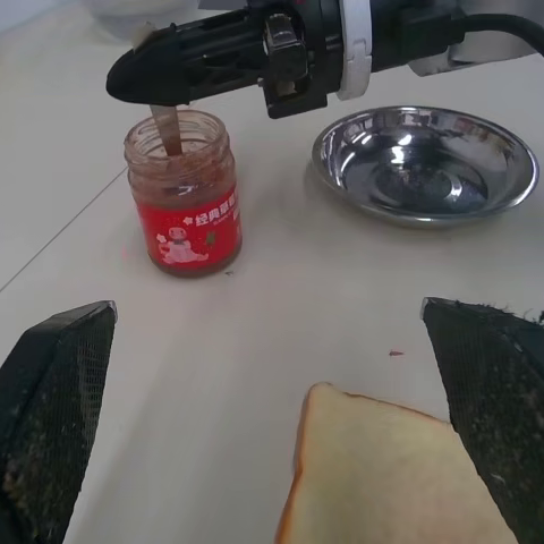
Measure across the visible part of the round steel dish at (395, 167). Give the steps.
Actual size ≈ 13.7 cm
Opposite edges: (314, 167), (537, 167)
Size in the image = 537 − 314 = 223 px
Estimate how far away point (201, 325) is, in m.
0.242
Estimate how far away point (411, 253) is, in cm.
26.6
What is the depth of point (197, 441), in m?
0.196
